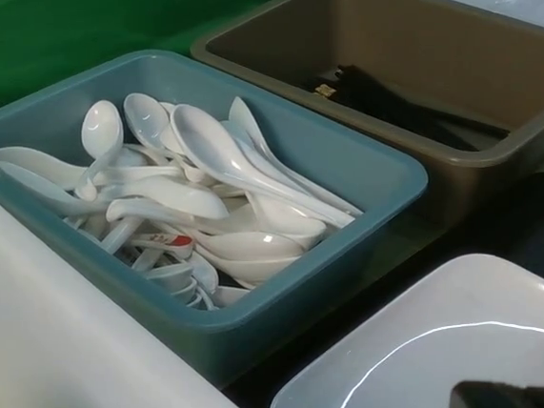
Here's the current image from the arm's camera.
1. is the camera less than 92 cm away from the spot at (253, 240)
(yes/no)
yes
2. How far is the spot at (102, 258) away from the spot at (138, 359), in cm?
roughly 16.2 cm
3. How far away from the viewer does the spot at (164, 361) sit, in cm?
The depth is 39.5 cm.
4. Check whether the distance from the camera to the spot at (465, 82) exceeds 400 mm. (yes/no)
yes
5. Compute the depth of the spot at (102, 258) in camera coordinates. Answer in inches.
The camera is 21.5 in from the spot at (102, 258).
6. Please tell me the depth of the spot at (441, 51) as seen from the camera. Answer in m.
It's 0.863 m away.
